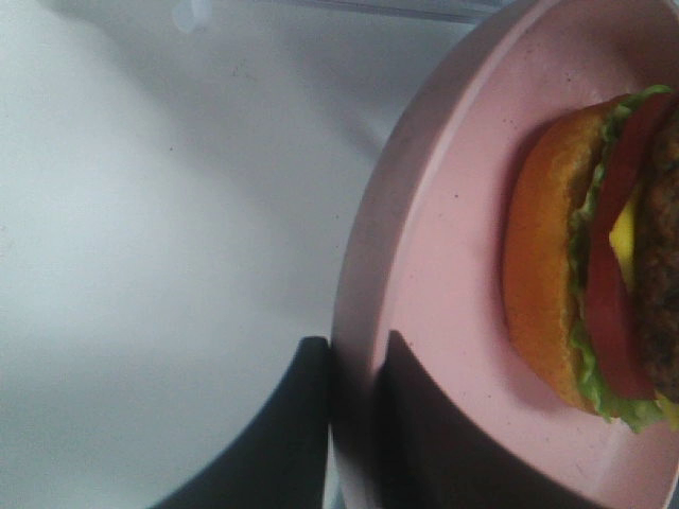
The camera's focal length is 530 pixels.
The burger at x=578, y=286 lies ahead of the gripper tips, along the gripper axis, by 2.8 centimetres.
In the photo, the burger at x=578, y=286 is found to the right of the gripper.
